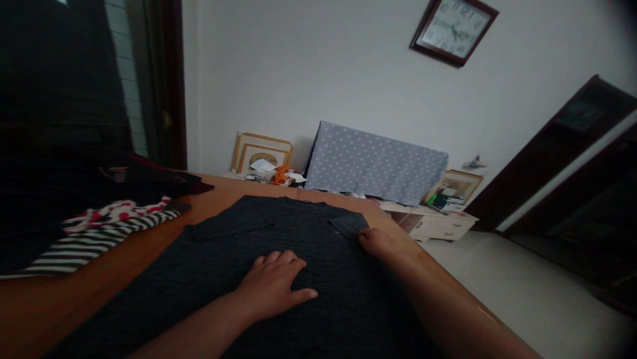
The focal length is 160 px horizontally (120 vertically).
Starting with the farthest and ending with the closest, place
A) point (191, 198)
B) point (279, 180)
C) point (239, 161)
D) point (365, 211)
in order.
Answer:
point (239, 161) → point (279, 180) → point (365, 211) → point (191, 198)

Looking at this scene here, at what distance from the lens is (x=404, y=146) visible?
1391 mm

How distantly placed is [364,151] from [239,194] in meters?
1.082

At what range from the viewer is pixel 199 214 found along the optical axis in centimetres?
46.8

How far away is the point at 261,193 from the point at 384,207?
1.318m

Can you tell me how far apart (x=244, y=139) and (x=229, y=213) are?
3.907ft

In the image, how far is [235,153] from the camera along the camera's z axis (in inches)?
58.44

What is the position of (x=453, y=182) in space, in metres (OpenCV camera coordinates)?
(1.687, -0.020, 2.013)

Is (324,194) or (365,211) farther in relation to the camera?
(324,194)

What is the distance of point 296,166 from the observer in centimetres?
148.8

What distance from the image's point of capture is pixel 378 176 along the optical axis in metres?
1.506

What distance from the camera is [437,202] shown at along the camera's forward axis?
79.13 inches

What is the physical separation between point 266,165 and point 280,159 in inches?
6.04

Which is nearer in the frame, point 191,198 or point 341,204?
point 191,198

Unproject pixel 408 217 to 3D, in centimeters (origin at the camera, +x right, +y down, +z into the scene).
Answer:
(92.5, 46.8, 166.1)

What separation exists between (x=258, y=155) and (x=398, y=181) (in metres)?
1.399

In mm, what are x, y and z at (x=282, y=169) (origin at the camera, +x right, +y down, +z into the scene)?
(-324, -170, 1379)

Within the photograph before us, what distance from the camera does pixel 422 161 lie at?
149.2 centimetres

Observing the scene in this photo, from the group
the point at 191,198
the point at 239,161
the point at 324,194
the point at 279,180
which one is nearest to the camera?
the point at 191,198

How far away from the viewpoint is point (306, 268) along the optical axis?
363 mm

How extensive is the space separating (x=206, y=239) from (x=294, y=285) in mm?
251

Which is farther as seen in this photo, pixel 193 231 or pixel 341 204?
pixel 341 204

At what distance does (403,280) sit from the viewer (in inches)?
12.30
